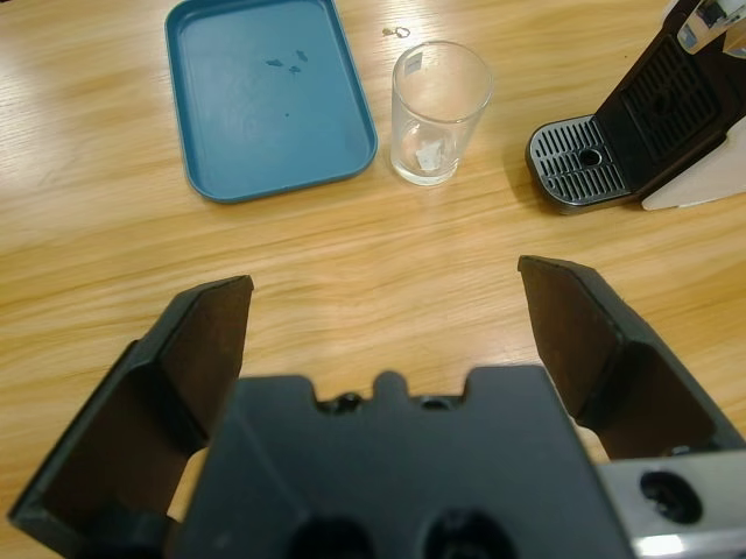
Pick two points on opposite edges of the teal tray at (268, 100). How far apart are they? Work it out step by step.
True size: about 17.2 cm
Edges: (174, 107), (357, 76)
Size in pixels = sqrt((357 - 174)^2 + (107 - 76)^2) = 186 px
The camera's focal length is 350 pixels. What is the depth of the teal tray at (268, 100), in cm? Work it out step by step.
Depth = focal length * true size / size in pixels = 350 * 17.2 / 186 = 32.4 cm
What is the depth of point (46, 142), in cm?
31.3
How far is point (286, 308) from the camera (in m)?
0.287
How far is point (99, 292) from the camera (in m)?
0.283
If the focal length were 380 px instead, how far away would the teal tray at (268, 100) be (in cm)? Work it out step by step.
Depth = focal length * true size / size in pixels = 380 * 17.2 / 186 = 35.1 cm
